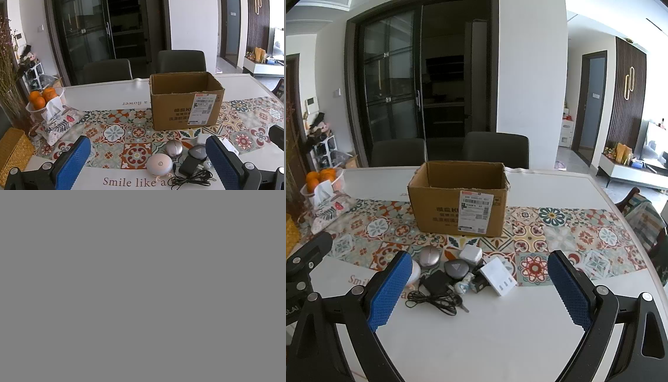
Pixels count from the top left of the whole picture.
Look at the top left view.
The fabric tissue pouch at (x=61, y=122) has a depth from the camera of 49.1 centimetres.
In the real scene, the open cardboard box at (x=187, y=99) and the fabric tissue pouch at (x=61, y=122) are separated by 49.3 centimetres, point to point.
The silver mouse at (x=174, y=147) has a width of 5.3 centimetres.
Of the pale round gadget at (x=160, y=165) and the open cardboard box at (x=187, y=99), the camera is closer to the pale round gadget.
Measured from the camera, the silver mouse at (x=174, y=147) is 39.2 centimetres away.
